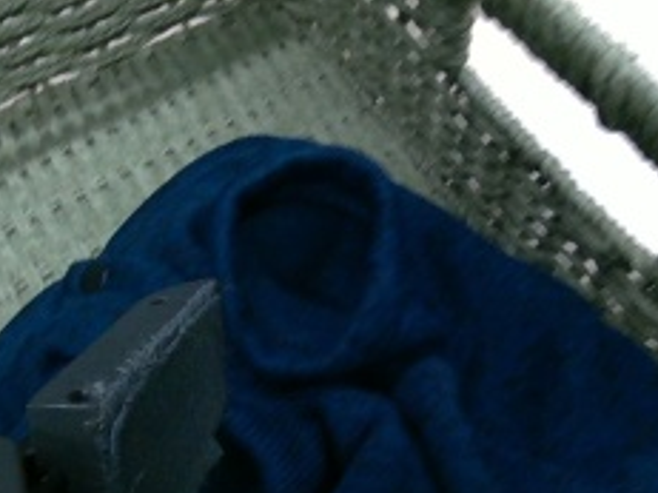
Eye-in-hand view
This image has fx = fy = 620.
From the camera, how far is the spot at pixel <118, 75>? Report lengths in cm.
about 29.7 cm
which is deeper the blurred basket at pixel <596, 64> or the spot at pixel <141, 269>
the spot at pixel <141, 269>
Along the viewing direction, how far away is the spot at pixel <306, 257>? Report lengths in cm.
about 20.2 cm
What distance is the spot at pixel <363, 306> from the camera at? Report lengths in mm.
about 169 mm
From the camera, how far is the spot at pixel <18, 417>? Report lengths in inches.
about 7.5 in
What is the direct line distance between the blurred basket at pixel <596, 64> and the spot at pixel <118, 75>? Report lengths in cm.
about 22.8 cm
